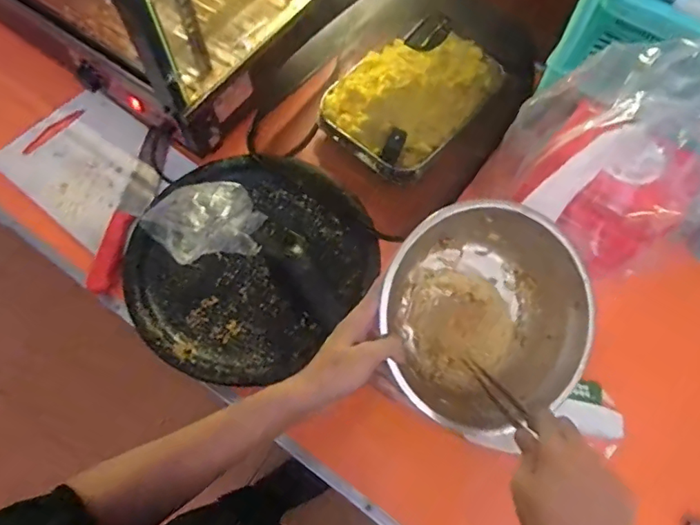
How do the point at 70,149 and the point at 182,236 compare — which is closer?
the point at 182,236

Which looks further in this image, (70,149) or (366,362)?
(70,149)

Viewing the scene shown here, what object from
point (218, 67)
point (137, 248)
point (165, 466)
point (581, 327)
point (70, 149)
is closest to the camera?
point (165, 466)

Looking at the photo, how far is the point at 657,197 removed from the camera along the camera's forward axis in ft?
1.875

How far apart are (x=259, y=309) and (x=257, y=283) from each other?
0.039 metres

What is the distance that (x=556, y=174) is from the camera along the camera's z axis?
56.6cm

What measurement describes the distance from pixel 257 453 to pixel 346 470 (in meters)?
0.420

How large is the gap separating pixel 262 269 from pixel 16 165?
1.507 feet

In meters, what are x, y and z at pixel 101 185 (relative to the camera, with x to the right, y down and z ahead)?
(-0.405, -0.124, 0.810)

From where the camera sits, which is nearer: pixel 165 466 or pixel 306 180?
pixel 165 466

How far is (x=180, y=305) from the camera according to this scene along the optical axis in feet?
2.227

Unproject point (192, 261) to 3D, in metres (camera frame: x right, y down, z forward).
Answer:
(-0.216, -0.002, 0.682)

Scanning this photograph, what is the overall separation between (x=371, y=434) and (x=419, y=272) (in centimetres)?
39.5

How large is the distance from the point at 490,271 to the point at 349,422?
1.318ft

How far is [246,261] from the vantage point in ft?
2.329

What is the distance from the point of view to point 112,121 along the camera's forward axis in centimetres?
85.2

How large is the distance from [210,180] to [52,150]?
0.304 metres

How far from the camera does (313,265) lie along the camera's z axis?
0.715 meters

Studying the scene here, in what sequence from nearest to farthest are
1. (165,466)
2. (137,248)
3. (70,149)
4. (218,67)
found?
(165,466) → (137,248) → (218,67) → (70,149)

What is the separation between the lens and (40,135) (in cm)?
83.8

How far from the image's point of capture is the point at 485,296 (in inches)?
22.90

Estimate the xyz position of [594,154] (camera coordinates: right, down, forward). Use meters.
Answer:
(0.261, -0.116, 0.534)

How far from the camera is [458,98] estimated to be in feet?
2.575
